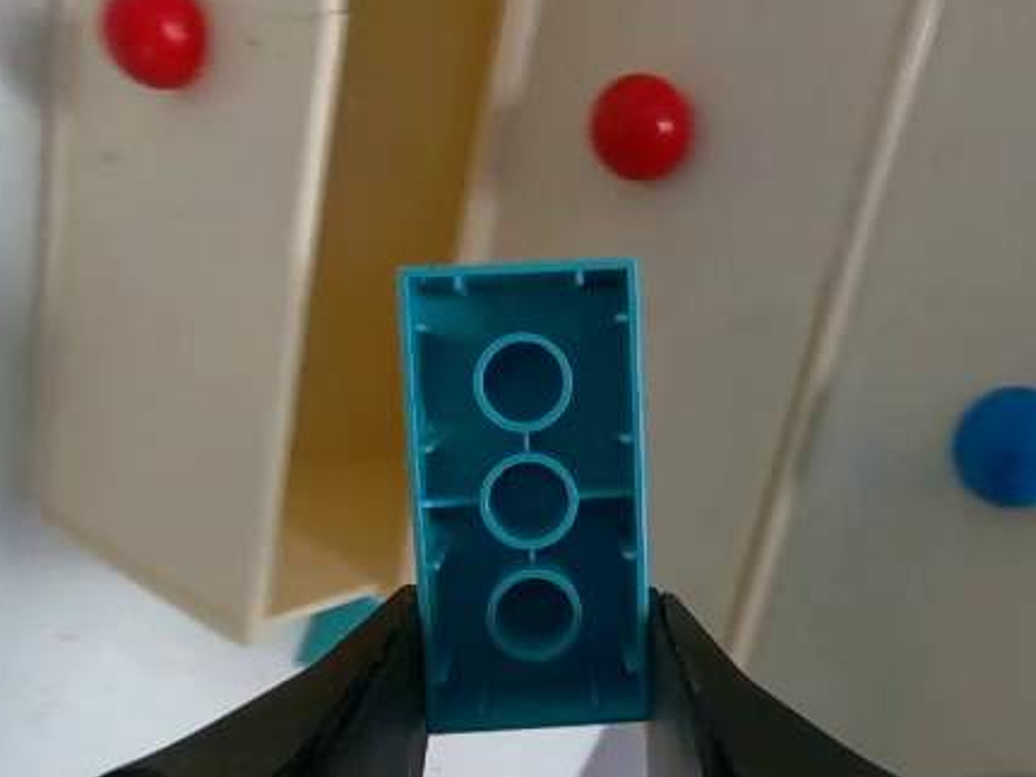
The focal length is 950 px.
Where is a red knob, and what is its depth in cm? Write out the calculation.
Position in the image: (152, 27)
Edges: (104, 33), (210, 33)
Span in the image = 210 - 104 = 106 px
Real span ≈ 1.8 cm
Distance from the camera = focal length × real span / span in the image = 950 × 1.8 / 106 = 16.1 cm
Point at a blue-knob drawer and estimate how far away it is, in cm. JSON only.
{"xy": [1015, 443], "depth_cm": 14.5}
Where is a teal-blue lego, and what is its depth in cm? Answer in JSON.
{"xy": [525, 489], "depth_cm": 12.9}
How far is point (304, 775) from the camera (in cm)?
7.7
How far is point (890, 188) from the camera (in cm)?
15.7
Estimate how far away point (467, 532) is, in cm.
13.0
